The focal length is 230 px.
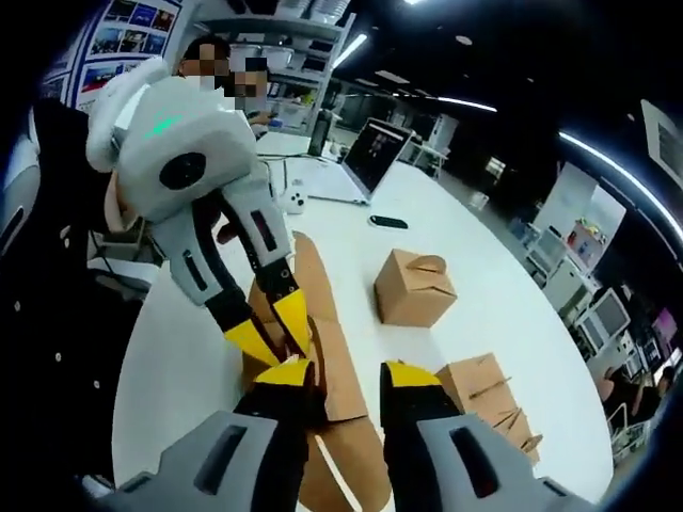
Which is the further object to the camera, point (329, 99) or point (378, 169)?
point (329, 99)

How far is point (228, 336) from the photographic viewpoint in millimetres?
122

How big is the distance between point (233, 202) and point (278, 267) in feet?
0.16

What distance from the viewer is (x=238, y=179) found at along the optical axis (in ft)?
0.39

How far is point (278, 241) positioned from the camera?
131 millimetres

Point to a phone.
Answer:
(387, 222)

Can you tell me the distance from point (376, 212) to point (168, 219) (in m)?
0.60

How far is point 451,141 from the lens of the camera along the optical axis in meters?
4.56

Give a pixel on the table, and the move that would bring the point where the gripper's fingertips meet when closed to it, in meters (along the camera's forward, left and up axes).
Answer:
[459,256], offset (0.488, -0.325, 0.056)

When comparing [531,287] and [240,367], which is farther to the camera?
[531,287]

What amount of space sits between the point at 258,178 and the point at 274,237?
3.8cm

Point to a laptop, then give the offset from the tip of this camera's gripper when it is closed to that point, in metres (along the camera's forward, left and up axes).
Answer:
(358, 165), offset (0.636, -0.029, 0.381)

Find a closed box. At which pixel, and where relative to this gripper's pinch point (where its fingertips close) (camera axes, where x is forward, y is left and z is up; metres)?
(414, 286), offset (0.171, -0.082, 0.014)

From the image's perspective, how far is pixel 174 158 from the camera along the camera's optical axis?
0.205 feet

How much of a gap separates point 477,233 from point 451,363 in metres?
0.82

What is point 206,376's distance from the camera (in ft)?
0.64

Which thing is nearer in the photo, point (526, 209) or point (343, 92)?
point (526, 209)

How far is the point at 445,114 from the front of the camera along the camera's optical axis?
14.134ft

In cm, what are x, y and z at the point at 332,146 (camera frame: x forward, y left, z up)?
(120.7, 8.4, 64.4)

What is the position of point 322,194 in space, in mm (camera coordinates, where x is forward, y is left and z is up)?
(626, 68, 177)

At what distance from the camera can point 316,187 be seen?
65.8cm
